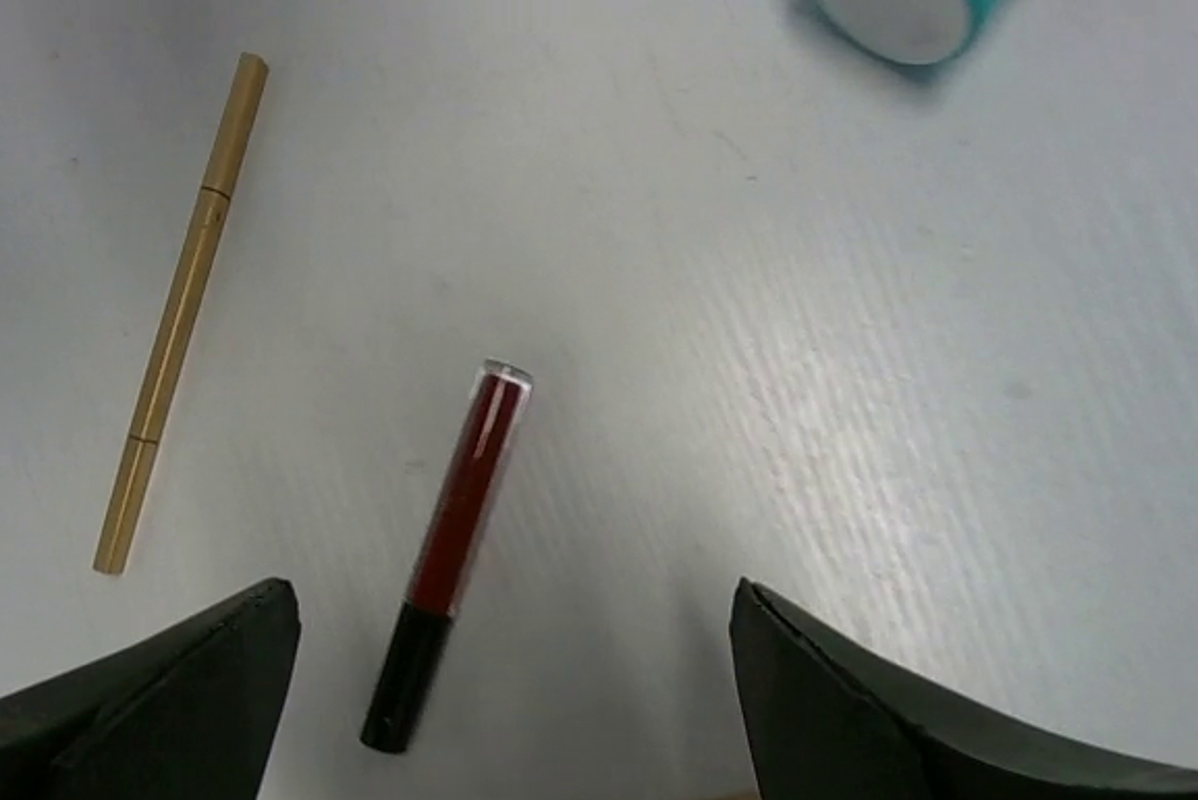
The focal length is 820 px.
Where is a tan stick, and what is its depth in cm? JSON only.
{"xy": [248, 84], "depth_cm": 22.7}
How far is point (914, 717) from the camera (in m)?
0.09
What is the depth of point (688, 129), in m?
0.21
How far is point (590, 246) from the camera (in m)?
0.21
